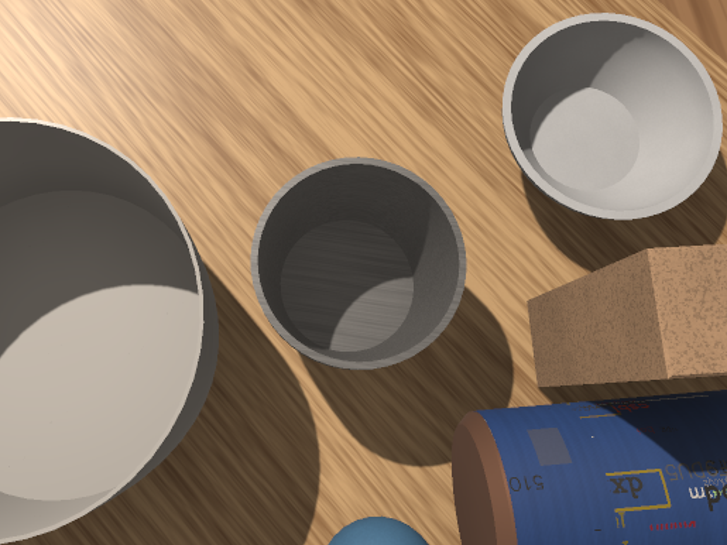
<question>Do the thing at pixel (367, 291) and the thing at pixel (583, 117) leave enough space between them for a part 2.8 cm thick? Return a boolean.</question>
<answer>true</answer>
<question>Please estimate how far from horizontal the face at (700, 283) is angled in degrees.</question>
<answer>0</answer>
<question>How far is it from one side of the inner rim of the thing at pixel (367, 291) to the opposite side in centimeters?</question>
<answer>6.7</answer>
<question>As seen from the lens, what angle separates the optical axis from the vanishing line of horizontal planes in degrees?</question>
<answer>79</answer>
